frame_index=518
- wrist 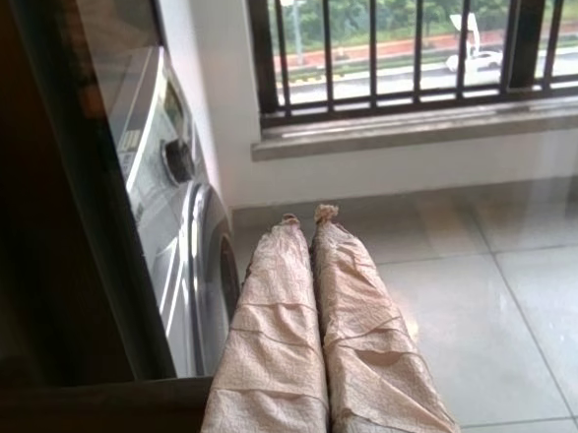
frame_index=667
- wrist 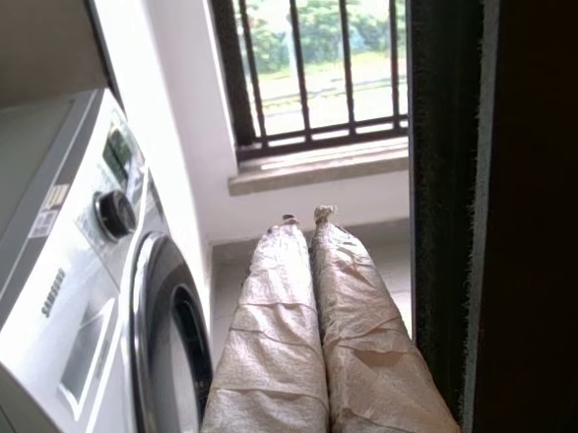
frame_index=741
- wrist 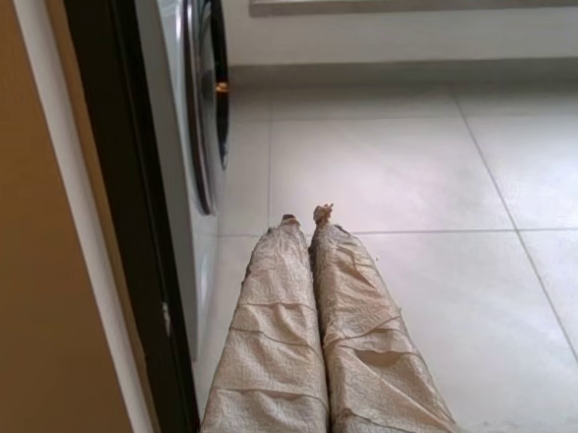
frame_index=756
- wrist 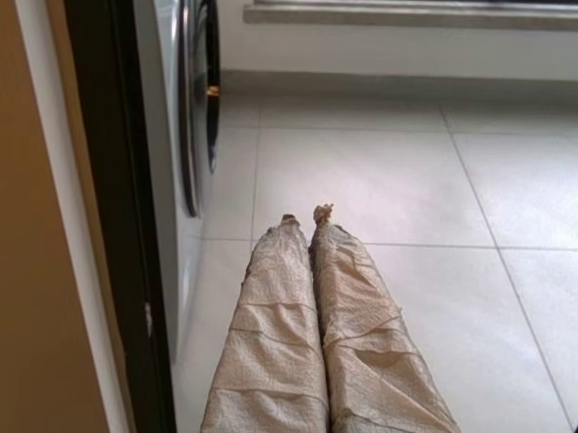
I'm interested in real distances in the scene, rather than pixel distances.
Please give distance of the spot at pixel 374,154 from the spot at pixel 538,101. Around 0.66 m, point to point.
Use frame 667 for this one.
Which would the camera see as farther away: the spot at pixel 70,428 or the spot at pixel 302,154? The spot at pixel 302,154 sits farther back.
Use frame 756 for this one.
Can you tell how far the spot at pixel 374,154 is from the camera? I'd estimate 1.90 m.
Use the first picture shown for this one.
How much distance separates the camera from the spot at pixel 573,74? Depth: 1.93 m.
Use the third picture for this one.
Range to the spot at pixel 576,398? The depth is 1.18 m.
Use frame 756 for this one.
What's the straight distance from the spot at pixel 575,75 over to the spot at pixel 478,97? Straight line: 0.31 m.
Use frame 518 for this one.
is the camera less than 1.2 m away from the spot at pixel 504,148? no
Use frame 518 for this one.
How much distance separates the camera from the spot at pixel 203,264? About 0.86 m from the camera.
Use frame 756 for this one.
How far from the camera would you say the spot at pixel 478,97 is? Close to 2.19 m.
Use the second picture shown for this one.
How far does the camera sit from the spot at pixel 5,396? Approximately 0.50 m.
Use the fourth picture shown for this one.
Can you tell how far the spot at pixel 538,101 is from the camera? The depth is 2.19 m.
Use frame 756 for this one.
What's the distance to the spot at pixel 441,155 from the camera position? About 1.90 m.
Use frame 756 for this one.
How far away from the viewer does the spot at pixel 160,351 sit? Somewhere near 0.78 m.
